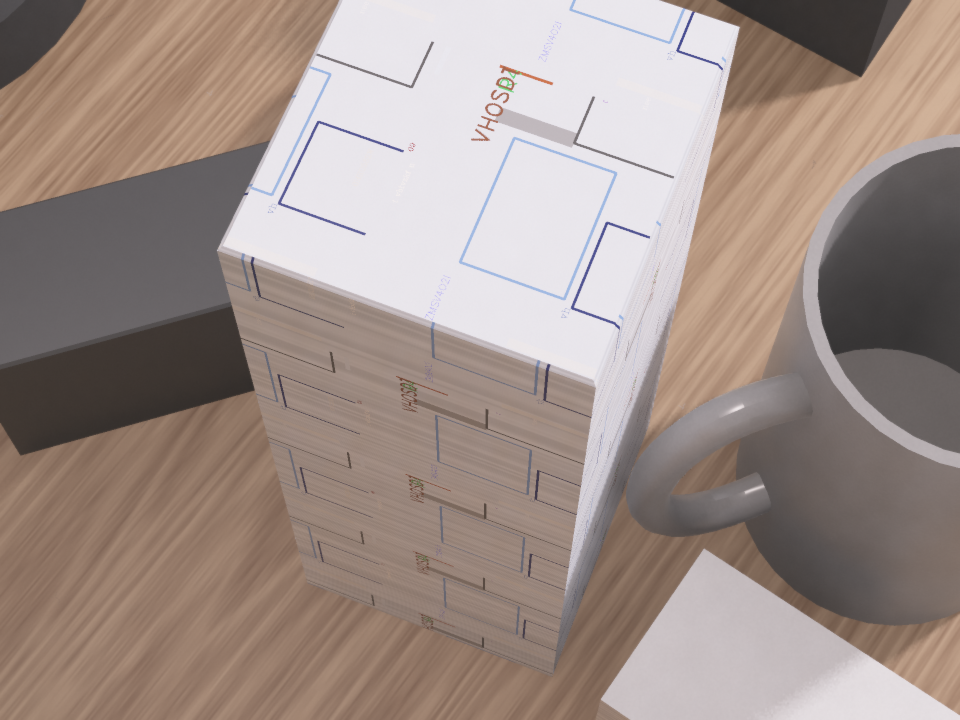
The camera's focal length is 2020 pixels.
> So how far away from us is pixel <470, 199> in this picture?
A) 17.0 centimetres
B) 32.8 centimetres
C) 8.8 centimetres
B) 32.8 centimetres
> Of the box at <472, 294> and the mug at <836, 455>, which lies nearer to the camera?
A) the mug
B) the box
B) the box
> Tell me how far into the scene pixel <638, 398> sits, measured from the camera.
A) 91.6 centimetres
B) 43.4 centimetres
B) 43.4 centimetres
